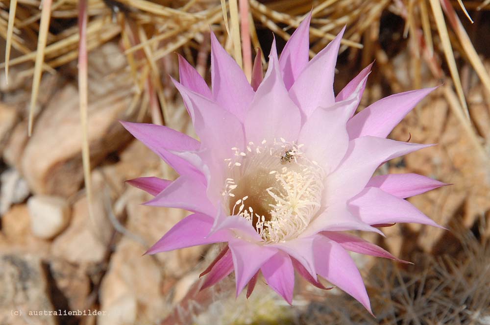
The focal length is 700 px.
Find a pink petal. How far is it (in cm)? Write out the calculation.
Location: (363, 165)
Edge pixels: (324, 195), (430, 144)
Span in the image = sqrt((430 - 324)^2 + (195 - 144)^2) = 118 px
Actual span ≈ 3.2 cm
Distance from the camera = focal length * actual span / span in the image = 700 * 3.2 / 118 = 19.0 cm
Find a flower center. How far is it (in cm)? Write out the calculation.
Location: (274, 189)
Edge pixels: (235, 148), (306, 225)
Span in the image = sqrt((306 - 235)^2 + (225 - 148)^2) = 105 px
Actual span ≈ 3.2 cm
Distance from the camera = focal length * actual span / span in the image = 700 * 3.2 / 105 = 21.3 cm
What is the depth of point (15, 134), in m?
0.297
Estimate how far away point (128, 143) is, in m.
0.312
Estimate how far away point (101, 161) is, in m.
0.308
